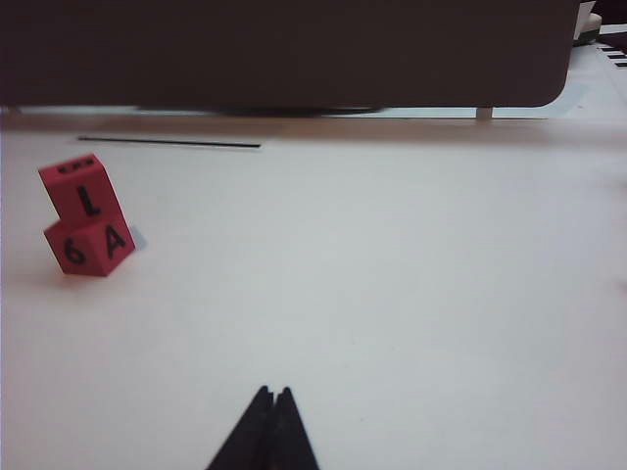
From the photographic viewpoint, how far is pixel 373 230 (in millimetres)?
454

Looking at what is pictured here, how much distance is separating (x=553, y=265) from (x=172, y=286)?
1.096ft

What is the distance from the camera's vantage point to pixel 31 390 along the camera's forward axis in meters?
0.320

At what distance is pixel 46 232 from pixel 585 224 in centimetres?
50.7

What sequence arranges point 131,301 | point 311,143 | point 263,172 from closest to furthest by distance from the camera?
point 131,301 → point 263,172 → point 311,143

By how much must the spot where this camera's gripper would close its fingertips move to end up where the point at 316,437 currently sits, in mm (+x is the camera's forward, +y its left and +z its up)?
(174, -8, -86)

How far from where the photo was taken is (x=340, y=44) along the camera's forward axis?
0.668 meters

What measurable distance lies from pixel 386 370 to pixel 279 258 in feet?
0.538

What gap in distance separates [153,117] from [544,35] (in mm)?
681

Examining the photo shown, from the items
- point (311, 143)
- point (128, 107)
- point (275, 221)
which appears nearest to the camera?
point (275, 221)

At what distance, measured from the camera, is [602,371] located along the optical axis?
0.288 meters

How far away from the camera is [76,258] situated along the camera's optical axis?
1.389ft

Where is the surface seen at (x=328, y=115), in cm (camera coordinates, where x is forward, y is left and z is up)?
(77.6, -1.7, 20.7)

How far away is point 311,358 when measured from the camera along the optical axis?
320 millimetres

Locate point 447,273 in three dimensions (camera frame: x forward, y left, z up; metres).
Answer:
(0.386, -0.111, -0.035)

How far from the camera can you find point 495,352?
1.017ft

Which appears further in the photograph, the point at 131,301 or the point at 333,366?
the point at 131,301

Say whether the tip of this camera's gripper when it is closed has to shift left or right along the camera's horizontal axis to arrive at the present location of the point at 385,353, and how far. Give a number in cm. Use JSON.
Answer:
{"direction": "right", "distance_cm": 5.6}

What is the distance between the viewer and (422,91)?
2.210 ft

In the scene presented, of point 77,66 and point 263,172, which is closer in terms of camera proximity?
point 263,172

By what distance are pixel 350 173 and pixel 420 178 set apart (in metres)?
0.089

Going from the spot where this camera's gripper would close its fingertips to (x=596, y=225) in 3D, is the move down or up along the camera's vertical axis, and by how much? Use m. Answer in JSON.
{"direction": "up", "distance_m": 0.045}

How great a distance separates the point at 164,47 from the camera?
0.766 m

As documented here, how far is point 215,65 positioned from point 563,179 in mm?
565

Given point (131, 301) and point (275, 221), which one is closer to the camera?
point (131, 301)

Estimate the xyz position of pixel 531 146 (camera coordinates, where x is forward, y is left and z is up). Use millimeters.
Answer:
(584, -277, 114)

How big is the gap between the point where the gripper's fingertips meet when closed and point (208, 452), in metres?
0.204
